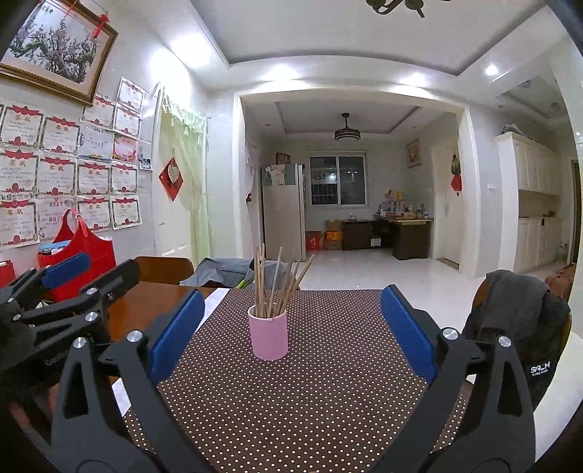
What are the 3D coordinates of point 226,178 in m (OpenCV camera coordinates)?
(-0.786, -0.582, 2.600)

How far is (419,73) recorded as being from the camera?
1933 millimetres

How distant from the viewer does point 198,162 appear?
2.375m

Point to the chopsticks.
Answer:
[274, 286]

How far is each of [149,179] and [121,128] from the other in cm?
50.5

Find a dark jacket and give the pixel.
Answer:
[517, 324]

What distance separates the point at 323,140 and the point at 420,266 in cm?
336.7

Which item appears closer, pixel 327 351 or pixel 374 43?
pixel 327 351

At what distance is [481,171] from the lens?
2224 mm

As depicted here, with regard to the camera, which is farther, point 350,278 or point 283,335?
point 350,278

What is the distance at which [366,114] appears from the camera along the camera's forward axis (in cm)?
349.7

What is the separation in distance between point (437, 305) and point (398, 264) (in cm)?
155.3

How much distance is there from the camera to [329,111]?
3.493 m

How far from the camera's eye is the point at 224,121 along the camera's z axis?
254.5 cm

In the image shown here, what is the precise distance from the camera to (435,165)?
3.396m

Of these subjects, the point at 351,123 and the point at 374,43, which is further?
the point at 351,123

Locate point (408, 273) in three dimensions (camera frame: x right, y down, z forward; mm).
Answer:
(1764, 705, 3047)

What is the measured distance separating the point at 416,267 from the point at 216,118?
371.8cm

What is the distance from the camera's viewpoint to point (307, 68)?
2184 millimetres
